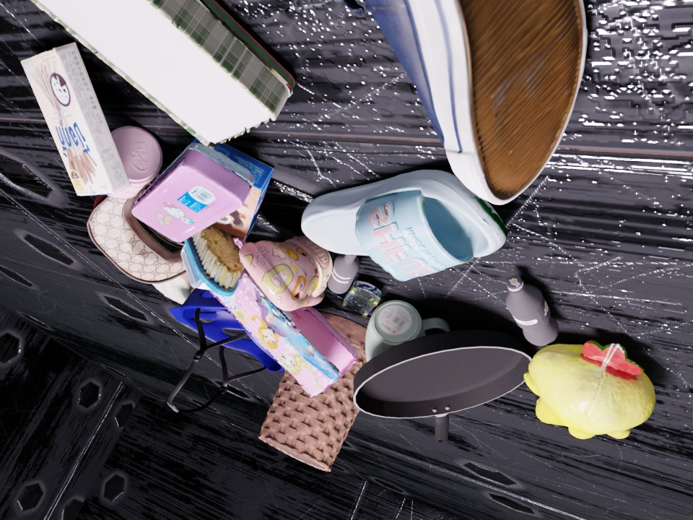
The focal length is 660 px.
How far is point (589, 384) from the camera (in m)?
0.710
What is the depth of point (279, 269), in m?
0.758
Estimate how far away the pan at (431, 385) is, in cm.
89.2
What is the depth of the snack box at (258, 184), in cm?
74.6
